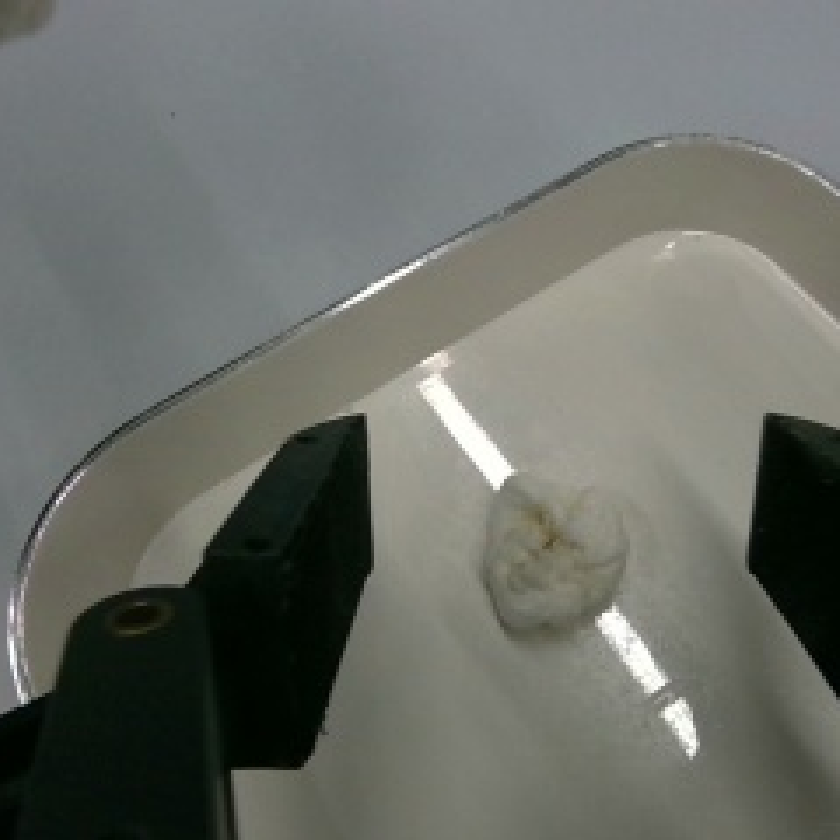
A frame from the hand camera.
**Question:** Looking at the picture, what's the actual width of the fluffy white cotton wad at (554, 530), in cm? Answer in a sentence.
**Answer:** The width of the fluffy white cotton wad at (554, 530) is 2.1 cm.

